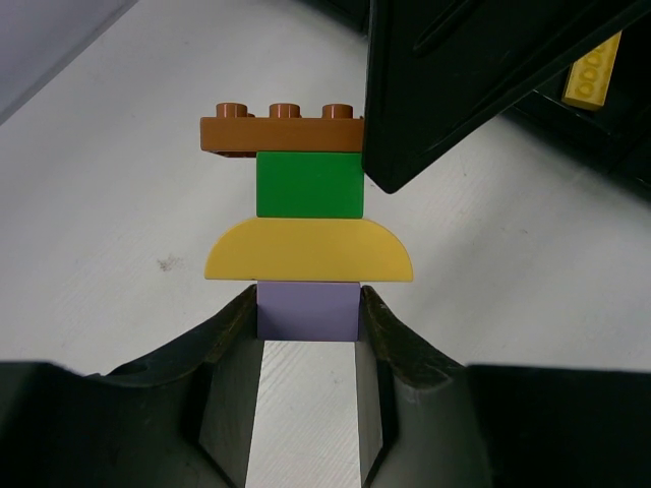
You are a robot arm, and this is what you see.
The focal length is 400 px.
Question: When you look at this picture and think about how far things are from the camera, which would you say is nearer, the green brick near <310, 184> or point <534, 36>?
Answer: point <534, 36>

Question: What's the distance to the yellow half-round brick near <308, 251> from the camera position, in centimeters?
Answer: 11.6 centimeters

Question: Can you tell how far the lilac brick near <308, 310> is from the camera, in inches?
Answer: 4.8 inches

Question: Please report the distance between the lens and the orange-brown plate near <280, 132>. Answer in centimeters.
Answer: 11.3 centimeters

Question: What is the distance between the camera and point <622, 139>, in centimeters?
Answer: 28.5 centimeters

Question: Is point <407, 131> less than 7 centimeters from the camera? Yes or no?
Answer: no

